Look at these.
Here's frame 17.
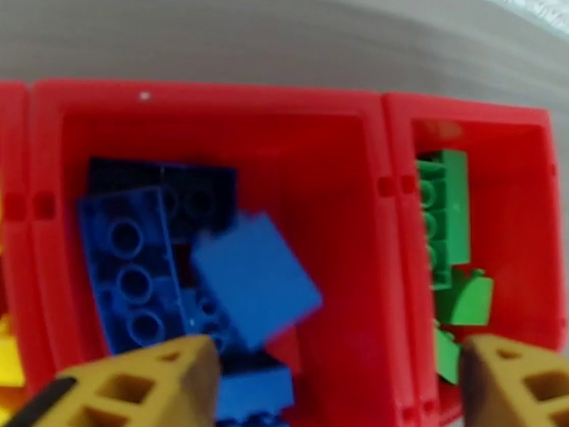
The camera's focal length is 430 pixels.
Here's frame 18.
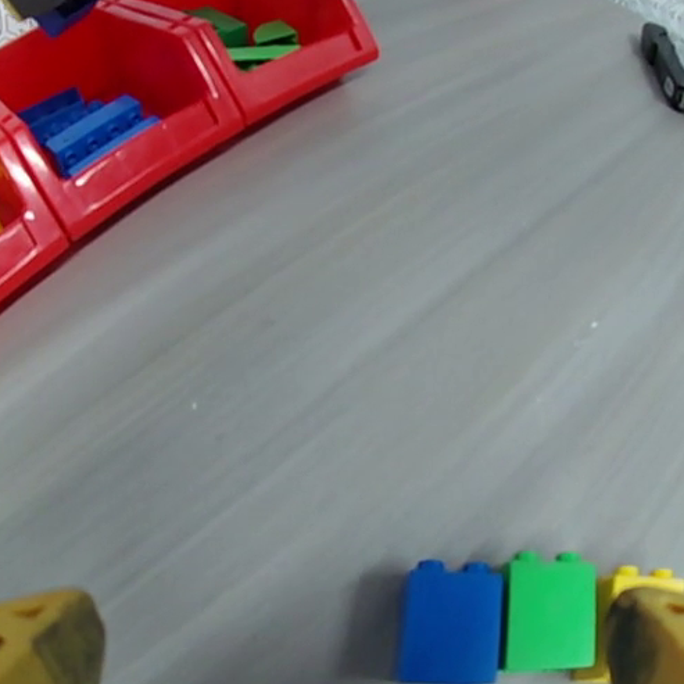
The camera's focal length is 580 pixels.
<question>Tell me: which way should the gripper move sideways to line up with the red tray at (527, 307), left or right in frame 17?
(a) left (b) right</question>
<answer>b</answer>
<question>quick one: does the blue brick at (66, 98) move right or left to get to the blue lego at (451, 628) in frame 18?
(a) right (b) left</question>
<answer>a</answer>
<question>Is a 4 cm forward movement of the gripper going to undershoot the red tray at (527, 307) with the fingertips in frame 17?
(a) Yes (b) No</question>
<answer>a</answer>
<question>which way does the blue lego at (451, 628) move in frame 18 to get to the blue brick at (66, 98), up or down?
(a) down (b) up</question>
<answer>b</answer>
